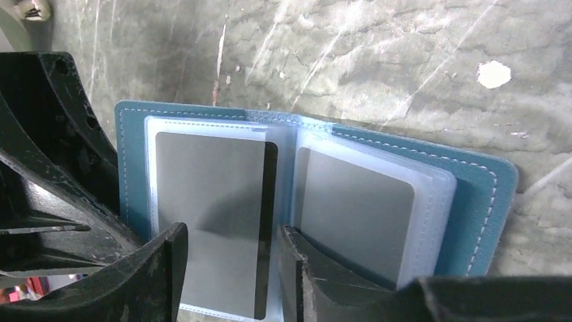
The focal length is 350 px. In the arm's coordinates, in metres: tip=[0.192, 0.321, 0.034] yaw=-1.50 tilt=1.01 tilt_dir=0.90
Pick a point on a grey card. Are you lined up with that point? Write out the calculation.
Grey card: pixel (352, 203)
Going straight down, the gripper lands at: (232, 232)
Gap right in the picture ≈ 0.049 m
Gap up in the picture ≈ 0.023 m
Picture right, in the arm's axes = (cos(yaw), sin(yaw)) = (cos(-1.50), sin(-1.50)) = (0.071, -0.997)
Picture up, in the arm's axes = (-sin(yaw), cos(yaw)) = (0.997, 0.071)
Move = gap right * picture right + gap up * picture up = 0.049 * (0.071, -0.997) + 0.023 * (0.997, 0.071) = (0.026, -0.047) m
New position = tip + move = (0.192, 0.321) + (0.026, -0.047) = (0.218, 0.274) m
Distance to move = sqrt(0.026^2 + (-0.047)^2) = 0.054 m
Lined up (within 0.02 m)? 0.054 >= 0.02, so no
